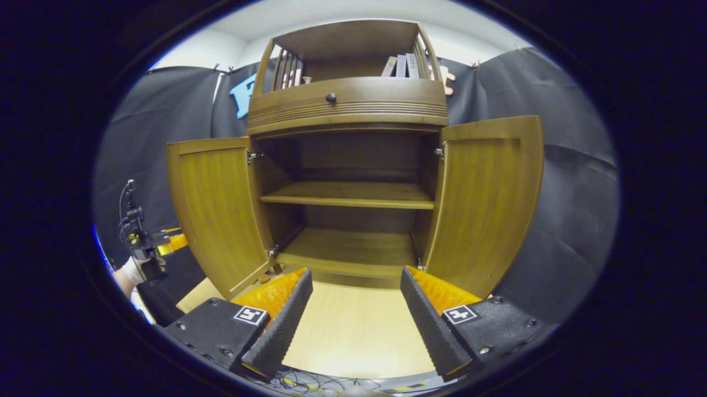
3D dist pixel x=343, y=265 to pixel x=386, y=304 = 22.5 centimeters.
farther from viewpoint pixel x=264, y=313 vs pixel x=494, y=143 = Pixel x=494, y=143.
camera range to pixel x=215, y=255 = 35.0 centimeters.
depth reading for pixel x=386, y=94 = 34.3 centimeters.
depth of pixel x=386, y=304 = 49.1 centimeters.
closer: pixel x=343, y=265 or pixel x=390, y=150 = Pixel x=343, y=265.
